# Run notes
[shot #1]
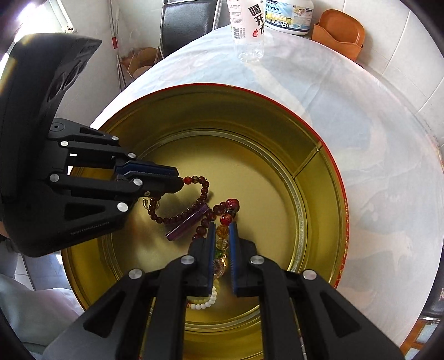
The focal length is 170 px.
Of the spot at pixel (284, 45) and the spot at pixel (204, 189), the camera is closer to the spot at pixel (204, 189).
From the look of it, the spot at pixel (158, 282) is 6.6 centimetres from the camera.
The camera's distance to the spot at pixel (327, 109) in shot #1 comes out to 23.1 centimetres.
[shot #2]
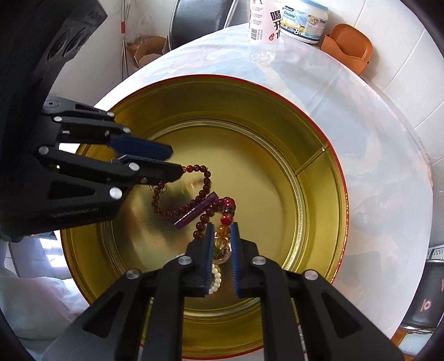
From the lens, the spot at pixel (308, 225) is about 18.3 centimetres away.
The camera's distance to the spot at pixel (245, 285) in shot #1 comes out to 6.3 centimetres.
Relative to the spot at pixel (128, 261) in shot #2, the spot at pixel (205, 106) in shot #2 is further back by 3.5 centimetres.
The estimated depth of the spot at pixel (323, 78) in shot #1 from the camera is 25.9 centimetres.
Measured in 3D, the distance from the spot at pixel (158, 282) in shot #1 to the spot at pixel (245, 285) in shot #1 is 4.0 centimetres.
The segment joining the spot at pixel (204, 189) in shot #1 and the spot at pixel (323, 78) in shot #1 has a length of 33.0 centimetres.
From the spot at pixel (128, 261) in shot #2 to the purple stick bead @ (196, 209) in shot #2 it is 11.0 centimetres.
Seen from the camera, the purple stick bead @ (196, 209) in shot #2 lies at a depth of 18.6 centimetres.
